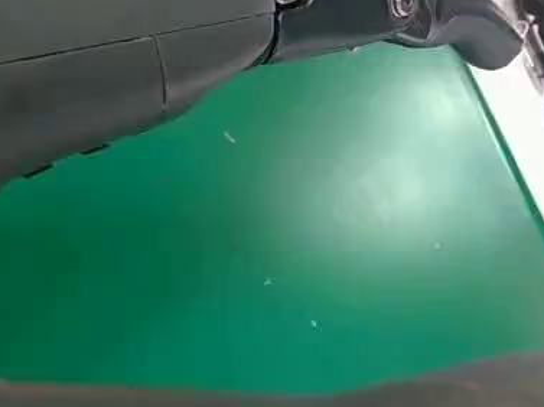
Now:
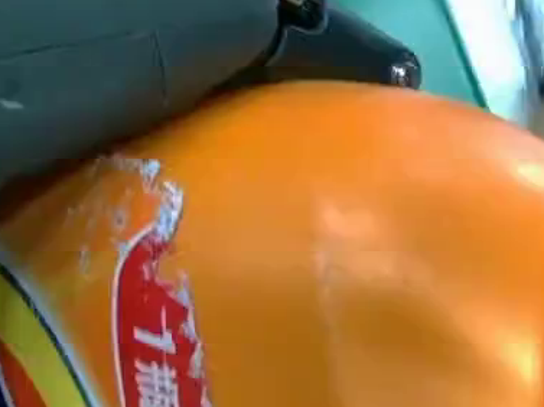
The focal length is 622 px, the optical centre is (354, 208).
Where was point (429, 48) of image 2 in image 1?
[477, 169]
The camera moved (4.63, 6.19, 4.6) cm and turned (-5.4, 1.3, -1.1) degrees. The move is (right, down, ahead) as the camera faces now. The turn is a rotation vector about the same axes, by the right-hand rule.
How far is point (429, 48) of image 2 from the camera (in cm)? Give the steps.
In image 1: (477, 169)
Lens distortion: small
Without the rotation = (477, 169) rotated by (5.4, -1.3, 1.1) degrees = (465, 112)
Disparity in y = 112 − 48 = 64 px
Pixels from centre = 112 − 208 = -96 px
Depth = (focal length × move down − pixels from centre × move ahead) / disparity = (622 × 6.19 − (-96) × 4.6) / 64 = (3850.18 − (-441.6)) / 64 = 4291.78 / 64 = 67.1 cm
